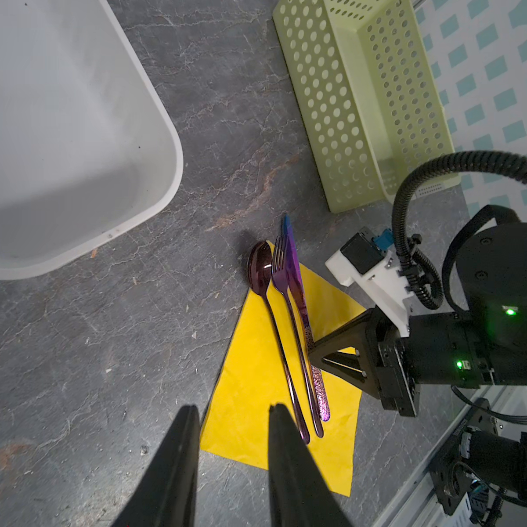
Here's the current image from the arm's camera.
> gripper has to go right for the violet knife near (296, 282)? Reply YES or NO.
YES
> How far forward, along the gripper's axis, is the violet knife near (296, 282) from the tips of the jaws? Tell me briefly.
About 22.5 cm, forward only.
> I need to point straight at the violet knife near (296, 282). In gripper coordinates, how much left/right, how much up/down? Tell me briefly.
Go 7.6 cm right and 9.0 cm down.
